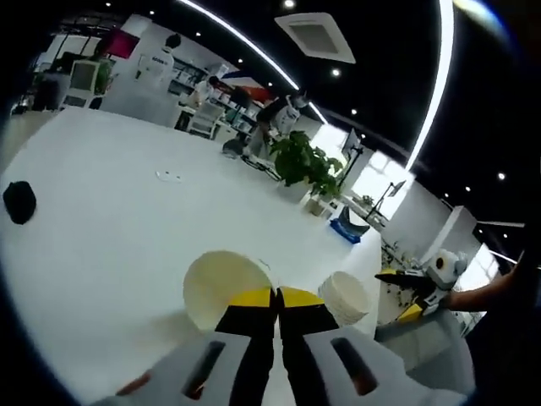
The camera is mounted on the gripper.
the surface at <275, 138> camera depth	147 centimeters.
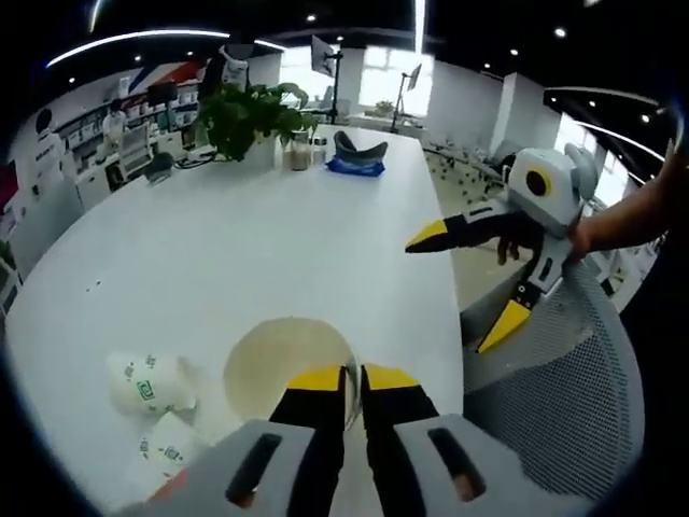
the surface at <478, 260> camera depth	185 centimeters.
